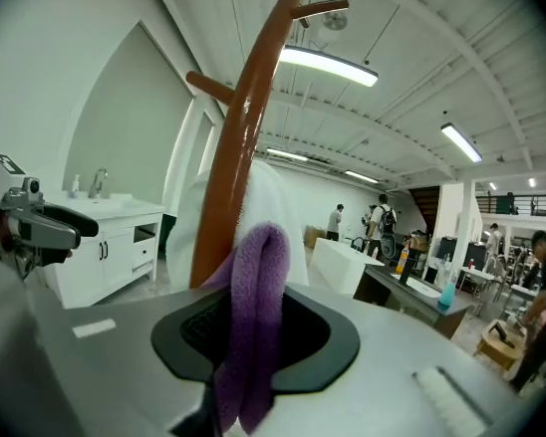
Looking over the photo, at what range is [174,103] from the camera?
5.054 ft

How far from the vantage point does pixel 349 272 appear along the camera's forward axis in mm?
2119

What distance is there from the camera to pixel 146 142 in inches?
53.02

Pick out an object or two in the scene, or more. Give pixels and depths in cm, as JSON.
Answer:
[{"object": "pole", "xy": [235, 157], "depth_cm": 10.6}, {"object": "cloth", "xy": [255, 297], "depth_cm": 7.8}]

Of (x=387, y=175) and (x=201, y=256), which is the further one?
(x=387, y=175)

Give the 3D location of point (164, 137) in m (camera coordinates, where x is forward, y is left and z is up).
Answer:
(1.638, 1.511, 1.128)

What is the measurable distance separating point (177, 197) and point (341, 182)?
4469 mm

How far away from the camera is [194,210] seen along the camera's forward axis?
0.142 meters

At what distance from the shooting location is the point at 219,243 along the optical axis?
0.110 metres

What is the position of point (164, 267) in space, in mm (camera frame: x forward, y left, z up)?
(1536, 1296, -618)

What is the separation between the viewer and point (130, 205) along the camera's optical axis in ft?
3.058

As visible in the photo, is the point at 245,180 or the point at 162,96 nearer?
the point at 245,180

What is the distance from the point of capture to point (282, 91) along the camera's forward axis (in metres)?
1.947

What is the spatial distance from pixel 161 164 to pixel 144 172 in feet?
1.182

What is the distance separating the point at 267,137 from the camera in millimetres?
3669

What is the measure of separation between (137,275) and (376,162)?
17.029ft

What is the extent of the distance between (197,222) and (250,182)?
0.228ft

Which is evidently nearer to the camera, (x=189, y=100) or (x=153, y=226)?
(x=153, y=226)
